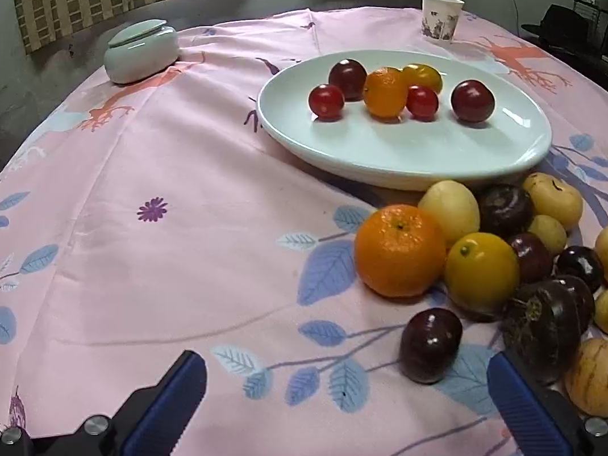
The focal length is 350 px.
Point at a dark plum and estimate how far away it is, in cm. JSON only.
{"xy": [429, 344], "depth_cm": 13.6}
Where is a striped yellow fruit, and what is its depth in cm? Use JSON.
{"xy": [604, 376], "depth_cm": 10.9}
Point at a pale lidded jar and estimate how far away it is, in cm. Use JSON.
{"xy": [141, 52], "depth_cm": 41.8}
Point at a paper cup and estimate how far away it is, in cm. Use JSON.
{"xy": [441, 18], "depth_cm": 46.0}
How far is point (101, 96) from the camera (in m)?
0.417
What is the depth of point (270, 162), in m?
0.251
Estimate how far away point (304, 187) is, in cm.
23.1
